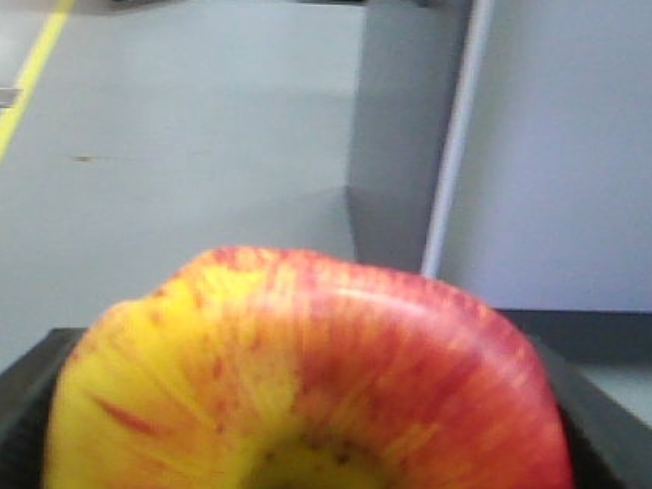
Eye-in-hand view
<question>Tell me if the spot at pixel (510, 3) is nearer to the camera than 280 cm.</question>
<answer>Yes</answer>
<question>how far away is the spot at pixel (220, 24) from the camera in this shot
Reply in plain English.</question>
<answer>Measured from the camera, the spot at pixel (220, 24) is 286 cm away.</answer>
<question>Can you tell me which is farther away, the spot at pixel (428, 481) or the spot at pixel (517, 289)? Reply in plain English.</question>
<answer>Of the spot at pixel (428, 481) and the spot at pixel (517, 289), the one sitting further away is the spot at pixel (517, 289).</answer>
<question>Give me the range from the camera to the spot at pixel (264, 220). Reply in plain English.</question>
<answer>Relative to the camera, the spot at pixel (264, 220) sits at a depth of 198 cm.</answer>
